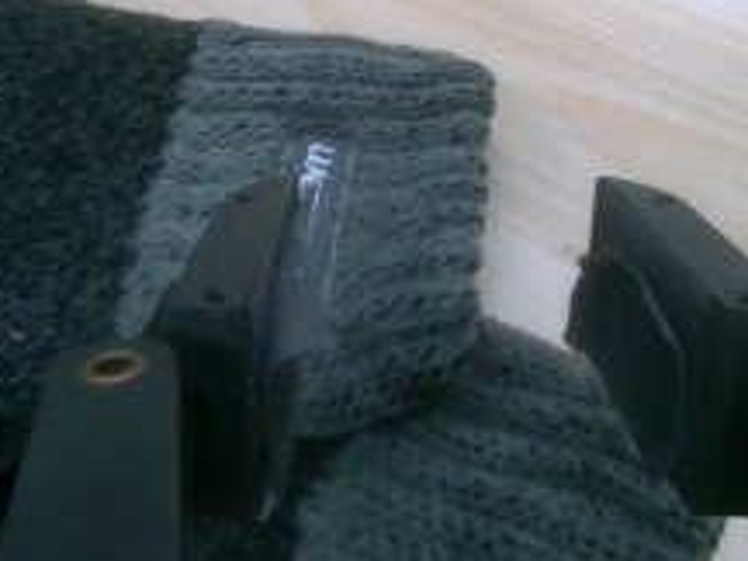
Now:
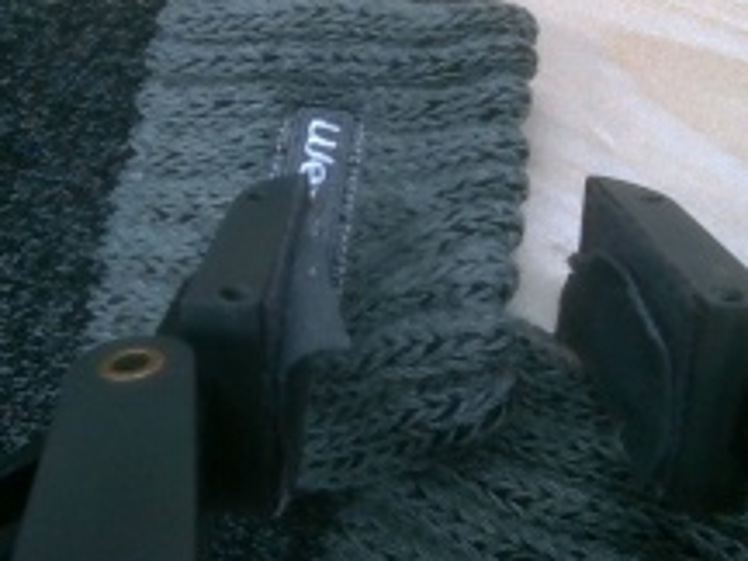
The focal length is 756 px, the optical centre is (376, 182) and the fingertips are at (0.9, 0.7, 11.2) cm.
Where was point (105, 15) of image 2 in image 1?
[148, 54]
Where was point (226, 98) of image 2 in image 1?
[243, 123]
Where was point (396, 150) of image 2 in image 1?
[382, 164]
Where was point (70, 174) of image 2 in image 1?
[112, 179]
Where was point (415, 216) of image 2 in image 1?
[397, 211]
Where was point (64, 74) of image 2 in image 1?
[111, 98]
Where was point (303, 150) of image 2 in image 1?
[303, 166]
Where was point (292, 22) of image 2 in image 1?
[300, 66]
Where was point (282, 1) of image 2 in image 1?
[292, 50]
